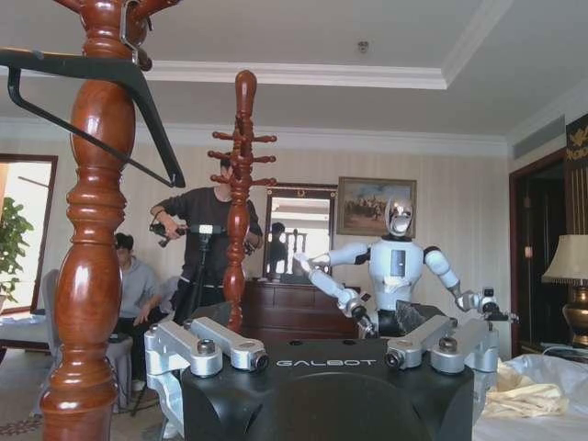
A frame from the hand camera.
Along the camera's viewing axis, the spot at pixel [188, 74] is 9.7 ft out.
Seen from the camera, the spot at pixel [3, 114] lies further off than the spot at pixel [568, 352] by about 6.0 ft.
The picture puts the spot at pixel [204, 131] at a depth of 13.0 ft.
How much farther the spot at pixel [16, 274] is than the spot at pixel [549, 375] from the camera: 8.6 ft.
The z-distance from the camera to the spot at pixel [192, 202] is 7.7 ft.
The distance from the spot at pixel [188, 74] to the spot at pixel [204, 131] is 3.4 ft.
